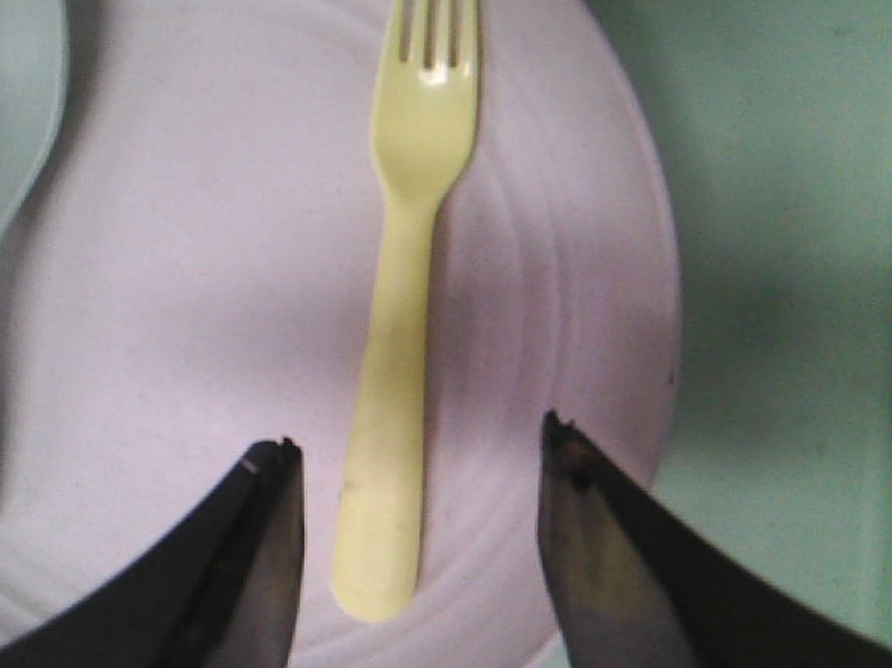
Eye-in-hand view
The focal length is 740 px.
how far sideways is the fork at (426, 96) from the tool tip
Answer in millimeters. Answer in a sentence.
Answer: I'd say 2 mm right.
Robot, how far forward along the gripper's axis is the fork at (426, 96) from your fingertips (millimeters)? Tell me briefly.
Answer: 85 mm in the pointing direction.
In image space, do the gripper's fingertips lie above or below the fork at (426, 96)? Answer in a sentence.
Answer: The gripper's fingertips appear below the fork at (426, 96) in the image.
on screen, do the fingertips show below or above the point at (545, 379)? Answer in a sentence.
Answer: The fingertips appear below the point at (545, 379) in the photo.
